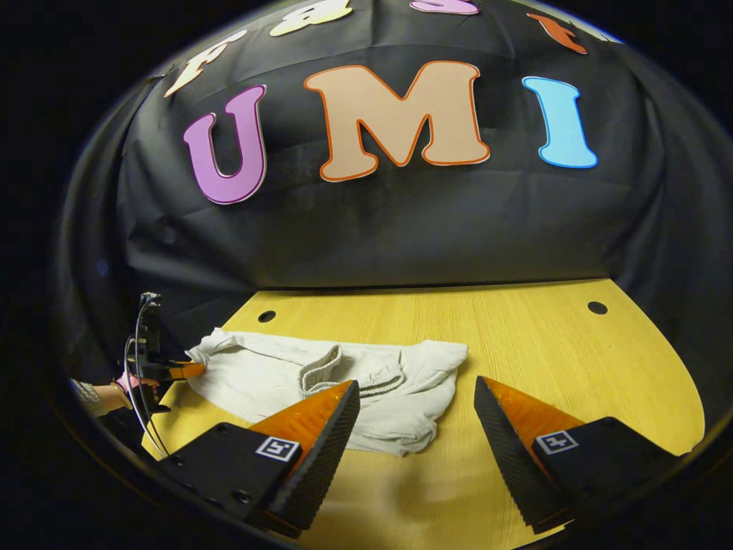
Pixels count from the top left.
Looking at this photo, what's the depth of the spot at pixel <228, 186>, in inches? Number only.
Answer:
19.3
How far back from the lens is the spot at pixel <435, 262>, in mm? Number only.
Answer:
527
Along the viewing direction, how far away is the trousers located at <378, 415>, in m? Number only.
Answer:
0.284
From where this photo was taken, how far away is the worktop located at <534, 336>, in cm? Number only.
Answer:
36.4
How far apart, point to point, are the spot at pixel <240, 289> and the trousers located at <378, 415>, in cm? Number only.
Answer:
58.9
